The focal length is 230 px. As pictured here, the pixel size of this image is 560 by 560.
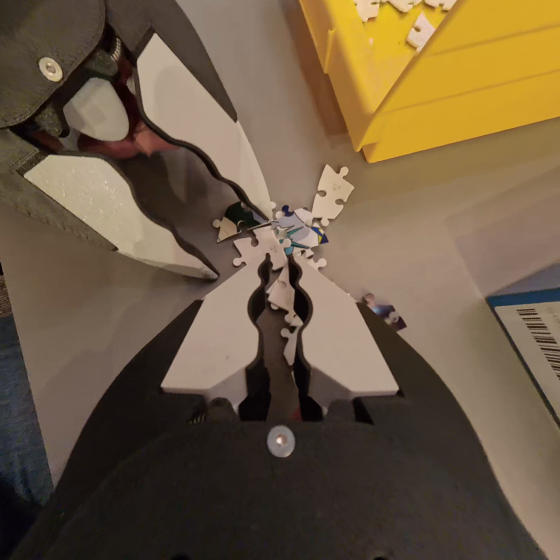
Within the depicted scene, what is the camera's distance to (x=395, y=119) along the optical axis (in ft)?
0.410

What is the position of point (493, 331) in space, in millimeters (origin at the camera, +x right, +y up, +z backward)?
(132, -32, -146)

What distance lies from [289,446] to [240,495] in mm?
13

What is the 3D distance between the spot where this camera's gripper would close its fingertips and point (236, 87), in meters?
0.146

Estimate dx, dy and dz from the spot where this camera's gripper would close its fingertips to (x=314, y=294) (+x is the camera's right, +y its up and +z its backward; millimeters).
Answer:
(14, -21, 53)

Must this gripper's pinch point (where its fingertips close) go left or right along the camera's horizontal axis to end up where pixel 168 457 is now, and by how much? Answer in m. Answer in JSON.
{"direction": "left", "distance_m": 0.023}

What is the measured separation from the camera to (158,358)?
0.071 metres

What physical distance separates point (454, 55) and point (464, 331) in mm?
140

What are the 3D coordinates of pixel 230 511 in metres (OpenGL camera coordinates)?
(-0.008, -0.040, -0.041)

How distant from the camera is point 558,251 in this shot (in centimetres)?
15.3

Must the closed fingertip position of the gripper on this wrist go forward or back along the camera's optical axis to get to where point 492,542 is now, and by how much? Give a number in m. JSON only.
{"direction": "back", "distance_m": 0.115}

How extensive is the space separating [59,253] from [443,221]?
26.5 centimetres

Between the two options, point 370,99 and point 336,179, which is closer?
point 370,99

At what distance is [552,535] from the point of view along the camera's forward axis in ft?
0.410

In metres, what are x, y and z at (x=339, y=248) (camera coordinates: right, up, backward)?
(0.040, 0.021, -0.159)

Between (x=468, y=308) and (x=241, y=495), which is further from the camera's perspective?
(x=468, y=308)

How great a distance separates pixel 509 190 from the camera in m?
0.162

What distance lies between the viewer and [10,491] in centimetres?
15.5

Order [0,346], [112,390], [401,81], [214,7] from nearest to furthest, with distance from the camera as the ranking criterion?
[112,390] → [401,81] → [0,346] → [214,7]

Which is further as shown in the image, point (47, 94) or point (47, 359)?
point (47, 359)

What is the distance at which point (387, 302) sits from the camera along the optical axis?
0.151 meters

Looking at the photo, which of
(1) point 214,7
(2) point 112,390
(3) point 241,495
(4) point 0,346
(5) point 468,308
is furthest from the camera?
(1) point 214,7

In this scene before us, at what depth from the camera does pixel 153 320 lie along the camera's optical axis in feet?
0.504

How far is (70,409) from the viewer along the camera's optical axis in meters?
0.144

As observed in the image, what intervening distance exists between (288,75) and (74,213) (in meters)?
0.184

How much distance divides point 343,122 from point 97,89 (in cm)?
15.2

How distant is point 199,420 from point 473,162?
225mm
